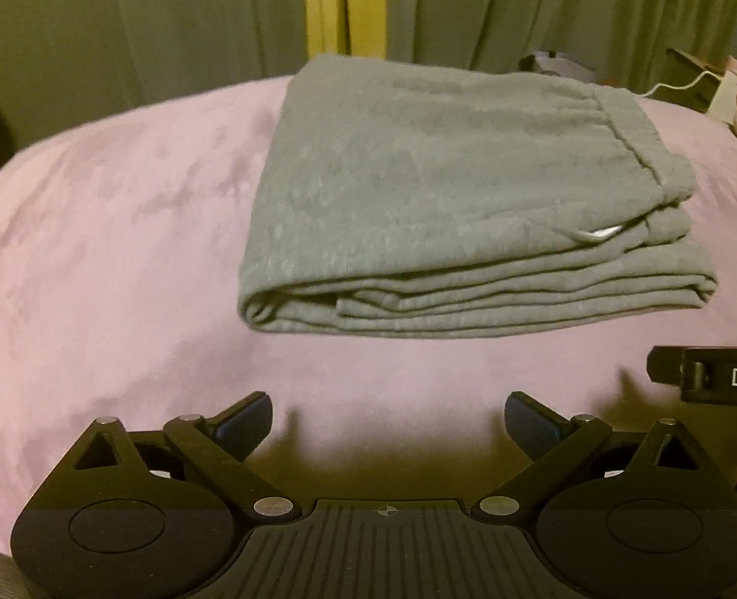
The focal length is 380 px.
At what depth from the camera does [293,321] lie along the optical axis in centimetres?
21.5

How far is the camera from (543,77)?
0.898 feet

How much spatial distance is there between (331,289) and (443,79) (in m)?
0.219

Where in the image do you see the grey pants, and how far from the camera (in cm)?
(435, 190), 23.4 cm

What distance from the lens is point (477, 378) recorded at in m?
0.206

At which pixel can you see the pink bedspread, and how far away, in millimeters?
(103, 231), 281 millimeters

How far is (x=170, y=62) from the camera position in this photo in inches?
33.53

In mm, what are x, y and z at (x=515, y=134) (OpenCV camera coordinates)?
(108, -124, 254)

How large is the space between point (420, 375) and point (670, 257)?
0.193 meters

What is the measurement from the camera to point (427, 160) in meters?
0.240

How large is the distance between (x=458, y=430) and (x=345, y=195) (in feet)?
0.492

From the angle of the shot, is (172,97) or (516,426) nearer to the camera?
(516,426)

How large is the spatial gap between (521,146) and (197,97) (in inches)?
15.86

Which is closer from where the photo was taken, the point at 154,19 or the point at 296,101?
the point at 296,101

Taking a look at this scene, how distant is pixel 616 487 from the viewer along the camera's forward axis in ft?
0.187

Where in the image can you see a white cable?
(698, 78)

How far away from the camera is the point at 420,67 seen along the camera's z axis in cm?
30.0

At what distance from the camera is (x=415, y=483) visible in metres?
0.173

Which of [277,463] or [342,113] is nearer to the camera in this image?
[277,463]

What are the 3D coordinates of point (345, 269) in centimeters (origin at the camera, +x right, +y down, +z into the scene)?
(-1.1, -1.5, 18.8)
